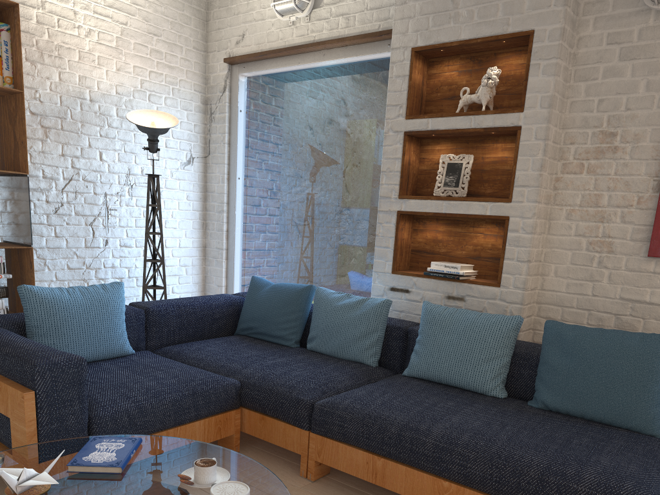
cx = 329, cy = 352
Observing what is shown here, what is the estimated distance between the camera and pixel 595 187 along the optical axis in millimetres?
2811

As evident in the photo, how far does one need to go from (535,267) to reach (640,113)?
84cm

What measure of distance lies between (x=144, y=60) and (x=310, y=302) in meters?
2.18

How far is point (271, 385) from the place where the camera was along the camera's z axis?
271 centimetres

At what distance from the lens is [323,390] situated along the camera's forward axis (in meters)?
2.68

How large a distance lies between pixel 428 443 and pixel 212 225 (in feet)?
10.1

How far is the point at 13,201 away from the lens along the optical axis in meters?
3.26

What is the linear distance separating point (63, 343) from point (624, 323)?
2752mm

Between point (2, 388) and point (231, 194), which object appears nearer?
point (2, 388)

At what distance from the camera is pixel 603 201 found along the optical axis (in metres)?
2.80

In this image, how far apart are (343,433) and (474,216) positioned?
1.44 m

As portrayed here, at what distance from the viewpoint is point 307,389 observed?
2.64m

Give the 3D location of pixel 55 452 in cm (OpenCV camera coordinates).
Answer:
(-88, 32, 179)

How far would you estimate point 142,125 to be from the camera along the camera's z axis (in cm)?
370

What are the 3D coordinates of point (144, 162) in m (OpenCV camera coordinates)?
(-1.36, -1.39, 4.12)

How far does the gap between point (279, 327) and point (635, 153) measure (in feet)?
6.83

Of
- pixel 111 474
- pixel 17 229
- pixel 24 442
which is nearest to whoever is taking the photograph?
pixel 111 474

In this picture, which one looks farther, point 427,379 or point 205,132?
point 205,132

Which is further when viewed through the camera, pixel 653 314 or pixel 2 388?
pixel 653 314

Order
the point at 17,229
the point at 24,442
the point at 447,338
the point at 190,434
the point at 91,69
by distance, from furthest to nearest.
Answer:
the point at 91,69
the point at 17,229
the point at 447,338
the point at 190,434
the point at 24,442

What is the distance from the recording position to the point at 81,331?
2.73 meters

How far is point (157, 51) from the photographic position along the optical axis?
4.03m

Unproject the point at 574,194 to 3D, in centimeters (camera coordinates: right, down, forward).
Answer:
(125, -81, 287)
